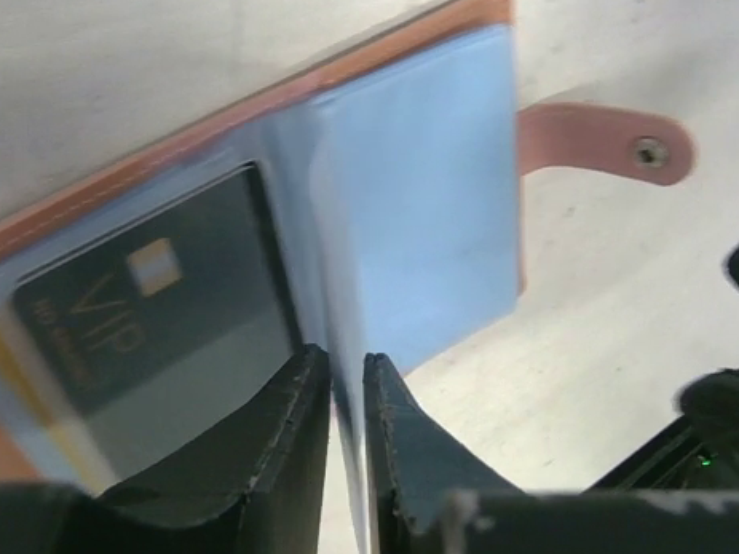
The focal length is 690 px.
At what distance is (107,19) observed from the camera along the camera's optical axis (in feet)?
0.399

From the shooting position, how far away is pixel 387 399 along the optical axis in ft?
0.358

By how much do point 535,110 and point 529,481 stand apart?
0.205 metres

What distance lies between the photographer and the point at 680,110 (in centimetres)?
26.2

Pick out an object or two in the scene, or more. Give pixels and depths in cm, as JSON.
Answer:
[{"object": "holder", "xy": [238, 146], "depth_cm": 14.7}, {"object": "dark card marked VIP", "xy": [160, 312], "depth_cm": 14.5}]

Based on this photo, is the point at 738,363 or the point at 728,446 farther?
the point at 738,363

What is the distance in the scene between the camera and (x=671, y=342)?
1.218 ft

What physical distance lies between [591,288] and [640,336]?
76mm

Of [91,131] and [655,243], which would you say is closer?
[91,131]

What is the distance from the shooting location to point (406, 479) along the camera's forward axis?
7.8cm

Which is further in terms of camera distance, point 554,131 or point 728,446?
point 554,131

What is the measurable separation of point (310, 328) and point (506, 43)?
89mm

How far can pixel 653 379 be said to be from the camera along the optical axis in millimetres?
382

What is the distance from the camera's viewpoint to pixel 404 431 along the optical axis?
95 mm

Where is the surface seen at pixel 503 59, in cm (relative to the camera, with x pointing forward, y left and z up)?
(18.1, -3.5, 5.7)

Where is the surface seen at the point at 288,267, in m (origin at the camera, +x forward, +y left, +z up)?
(0.165, 0.019, 0.002)

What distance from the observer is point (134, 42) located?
0.126 metres

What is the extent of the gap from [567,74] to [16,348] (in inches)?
6.57
